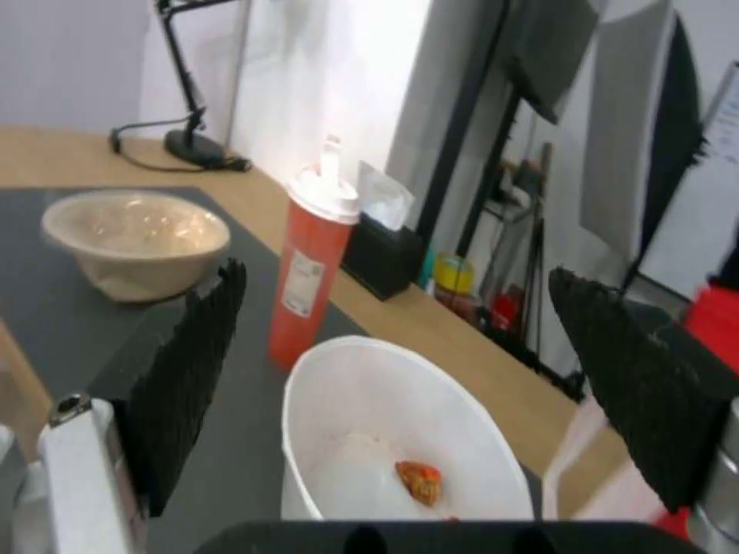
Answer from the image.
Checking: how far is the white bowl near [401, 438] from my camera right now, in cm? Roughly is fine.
Somewhere near 45 centimetres.
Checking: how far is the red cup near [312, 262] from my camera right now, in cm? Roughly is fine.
Somewhere near 43 centimetres.
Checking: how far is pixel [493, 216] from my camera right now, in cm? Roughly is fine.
Somewhere near 181 centimetres.
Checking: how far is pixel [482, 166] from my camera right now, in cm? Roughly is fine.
Somewhere near 138 centimetres.
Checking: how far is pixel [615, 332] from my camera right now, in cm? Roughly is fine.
Somewhere near 9 centimetres.
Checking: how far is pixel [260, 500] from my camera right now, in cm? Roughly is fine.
Somewhere near 35 centimetres.
